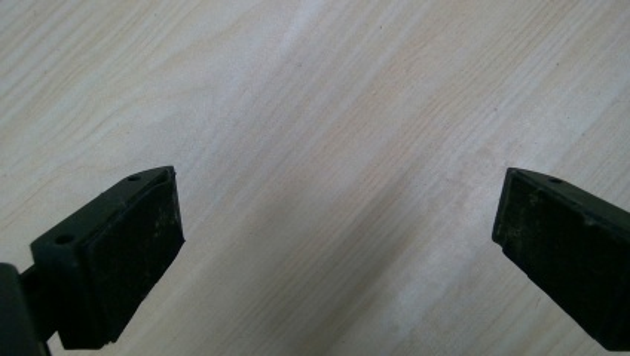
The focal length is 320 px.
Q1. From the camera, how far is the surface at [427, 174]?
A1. 137 mm

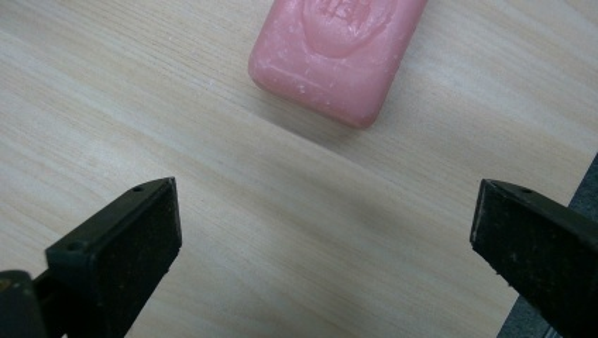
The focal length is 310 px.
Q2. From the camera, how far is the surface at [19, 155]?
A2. 149 mm

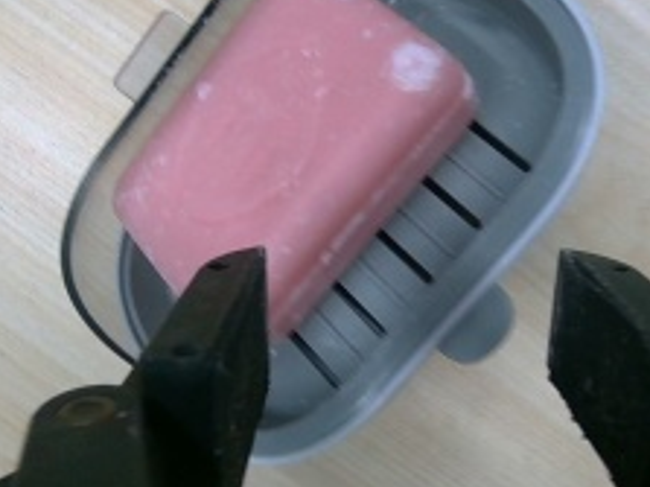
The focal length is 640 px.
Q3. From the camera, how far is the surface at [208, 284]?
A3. 90 mm

